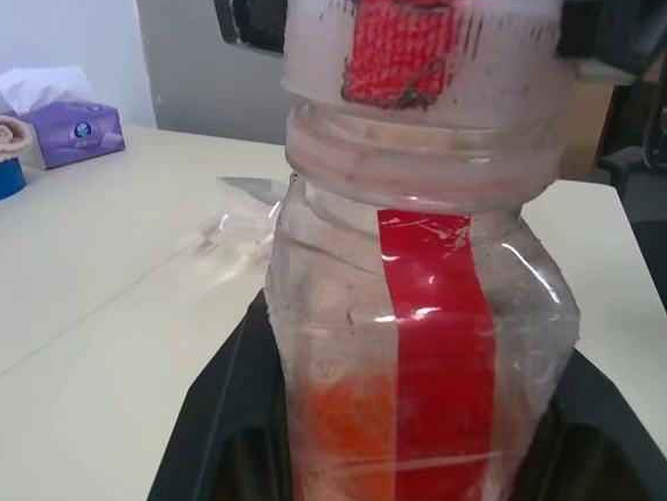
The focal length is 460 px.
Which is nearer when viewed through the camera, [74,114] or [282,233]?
[282,233]

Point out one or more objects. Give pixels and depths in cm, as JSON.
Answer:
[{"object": "orange-red drink", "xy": [345, 432], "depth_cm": 6.1}]

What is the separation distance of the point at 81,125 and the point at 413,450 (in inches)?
27.77

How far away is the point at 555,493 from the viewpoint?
6.1cm

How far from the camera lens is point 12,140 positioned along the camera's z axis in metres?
0.54

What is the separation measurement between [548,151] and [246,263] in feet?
1.15

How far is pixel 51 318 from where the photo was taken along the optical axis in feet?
1.09

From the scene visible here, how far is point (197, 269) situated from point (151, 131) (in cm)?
51.2

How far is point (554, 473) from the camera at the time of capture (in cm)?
6.1

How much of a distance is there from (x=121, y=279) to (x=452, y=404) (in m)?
0.37

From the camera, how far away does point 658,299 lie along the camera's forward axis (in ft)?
1.11

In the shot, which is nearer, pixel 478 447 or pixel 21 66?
pixel 478 447

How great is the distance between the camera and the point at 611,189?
0.53m

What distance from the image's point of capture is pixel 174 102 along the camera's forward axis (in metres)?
0.87

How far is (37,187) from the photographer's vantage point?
56.0cm

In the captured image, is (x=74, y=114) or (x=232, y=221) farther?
(x=74, y=114)

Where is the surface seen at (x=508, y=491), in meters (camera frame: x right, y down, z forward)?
(0.025, 0.034, 0.064)

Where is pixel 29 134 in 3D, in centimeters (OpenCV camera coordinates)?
(-36.0, -13.8, 54.6)
